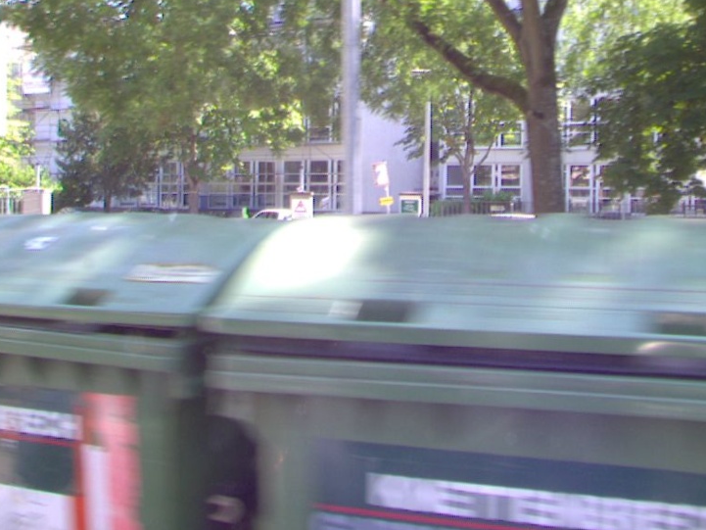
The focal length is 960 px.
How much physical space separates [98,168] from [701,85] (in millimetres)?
40635

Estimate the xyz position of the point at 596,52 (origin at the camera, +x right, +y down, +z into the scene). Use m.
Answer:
(5.28, -4.42, 20.33)

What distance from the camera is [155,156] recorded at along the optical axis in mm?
52401

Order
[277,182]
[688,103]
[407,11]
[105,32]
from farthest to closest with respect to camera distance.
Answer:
[277,182]
[407,11]
[688,103]
[105,32]

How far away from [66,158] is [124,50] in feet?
141

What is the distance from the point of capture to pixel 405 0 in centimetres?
1540

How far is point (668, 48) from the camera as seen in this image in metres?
15.0

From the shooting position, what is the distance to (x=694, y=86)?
15.4 m

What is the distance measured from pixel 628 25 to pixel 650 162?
5.18m

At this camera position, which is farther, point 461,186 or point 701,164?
point 461,186

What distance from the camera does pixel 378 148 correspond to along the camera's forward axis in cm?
5516

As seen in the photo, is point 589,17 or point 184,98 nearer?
point 184,98

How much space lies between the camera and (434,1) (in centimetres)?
1449

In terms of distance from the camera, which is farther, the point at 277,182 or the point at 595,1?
the point at 277,182

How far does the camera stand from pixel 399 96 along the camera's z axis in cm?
2152

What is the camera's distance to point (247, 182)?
57891 millimetres

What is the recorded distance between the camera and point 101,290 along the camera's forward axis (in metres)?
2.40

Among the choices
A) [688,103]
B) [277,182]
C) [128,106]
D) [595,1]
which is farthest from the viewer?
[277,182]

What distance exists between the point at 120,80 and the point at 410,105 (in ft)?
26.5

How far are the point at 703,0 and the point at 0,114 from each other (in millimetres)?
19015

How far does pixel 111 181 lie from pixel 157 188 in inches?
396

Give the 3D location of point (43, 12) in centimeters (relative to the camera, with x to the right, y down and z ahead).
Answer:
(-346, -274, 1078)

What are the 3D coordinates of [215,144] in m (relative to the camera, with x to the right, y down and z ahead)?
(-6.69, -5.79, 47.51)
